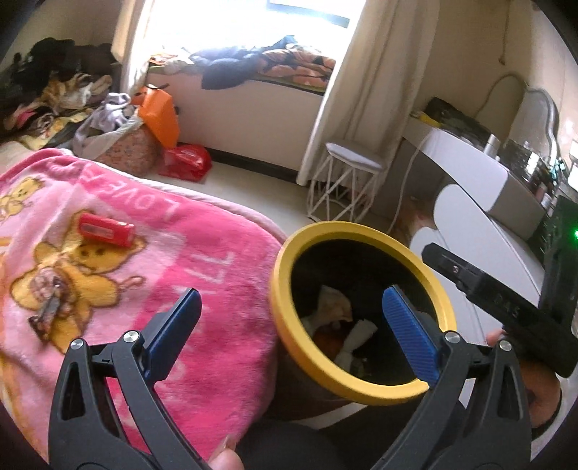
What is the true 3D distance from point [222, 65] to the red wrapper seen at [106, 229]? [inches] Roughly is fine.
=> ~53 in
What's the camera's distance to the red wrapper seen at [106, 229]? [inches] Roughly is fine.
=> ~9 in
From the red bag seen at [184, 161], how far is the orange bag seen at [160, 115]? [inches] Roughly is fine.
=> ~14 in
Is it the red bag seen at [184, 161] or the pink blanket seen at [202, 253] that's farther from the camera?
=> The red bag
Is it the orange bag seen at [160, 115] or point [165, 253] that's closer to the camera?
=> Point [165, 253]
